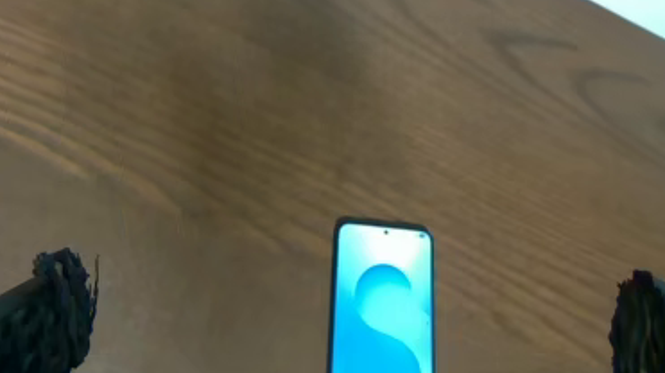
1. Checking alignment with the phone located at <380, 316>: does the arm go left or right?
right
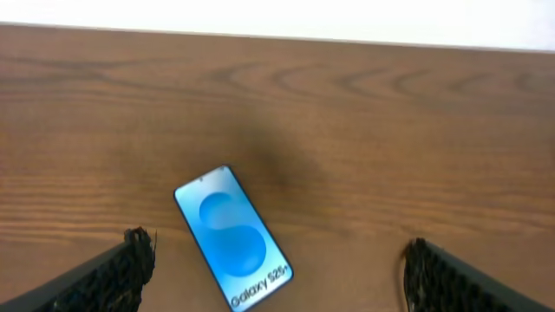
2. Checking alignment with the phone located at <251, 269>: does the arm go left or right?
left
